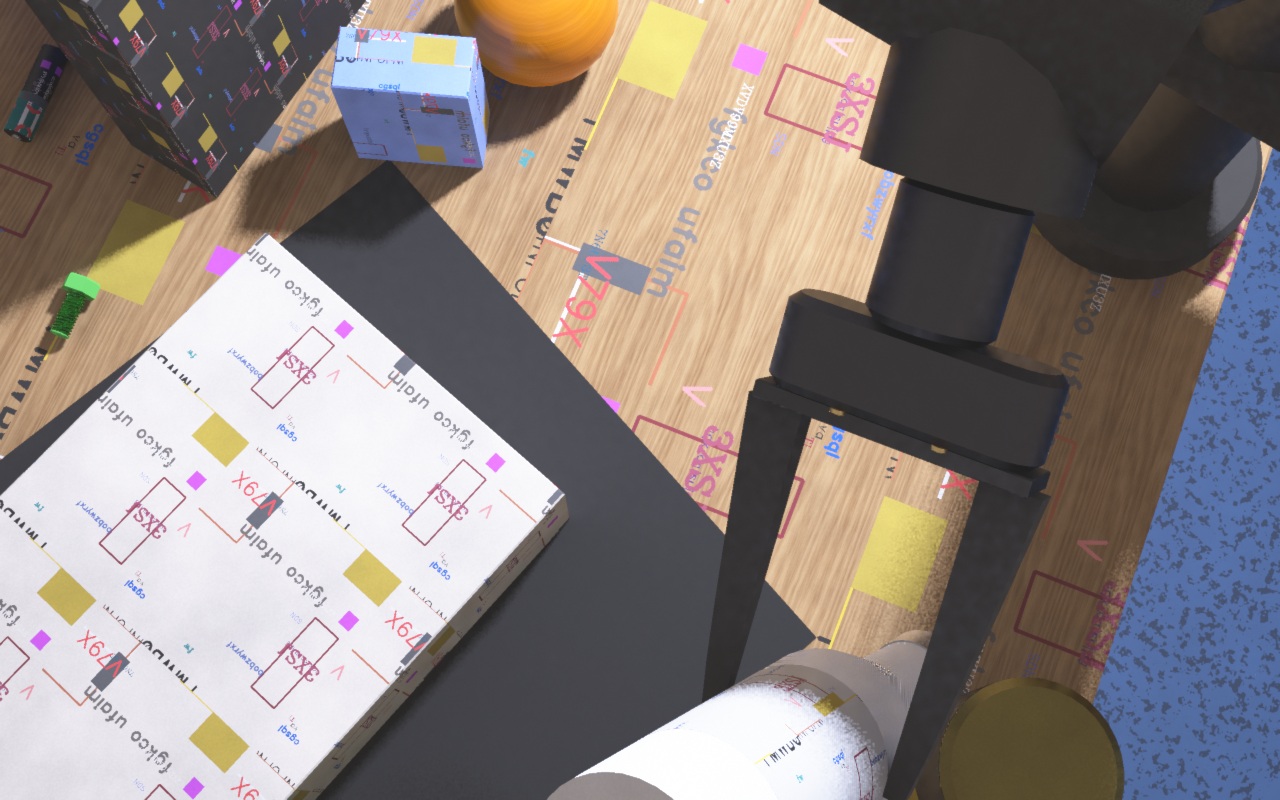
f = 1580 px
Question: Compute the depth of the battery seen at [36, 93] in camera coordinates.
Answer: 0.802 metres.

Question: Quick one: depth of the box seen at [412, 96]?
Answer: 0.732 metres.

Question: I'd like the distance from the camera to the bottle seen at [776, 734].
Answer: 0.457 metres.

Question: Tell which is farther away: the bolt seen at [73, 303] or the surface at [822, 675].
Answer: The bolt seen at [73, 303].

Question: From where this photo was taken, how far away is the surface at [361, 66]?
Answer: 0.732 metres.

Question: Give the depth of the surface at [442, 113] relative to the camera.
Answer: 0.747 metres.

